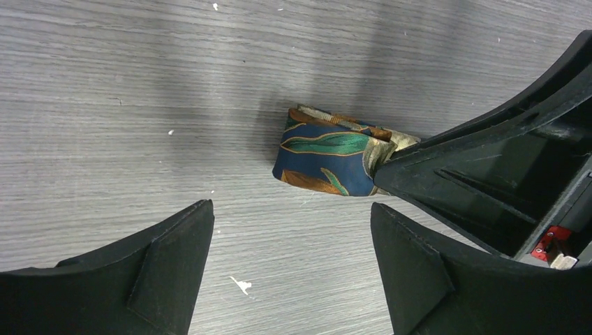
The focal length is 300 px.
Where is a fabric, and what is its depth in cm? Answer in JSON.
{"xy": [336, 148], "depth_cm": 16.6}
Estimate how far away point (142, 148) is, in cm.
17.0
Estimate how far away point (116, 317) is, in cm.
6.8
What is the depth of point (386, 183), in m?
0.176
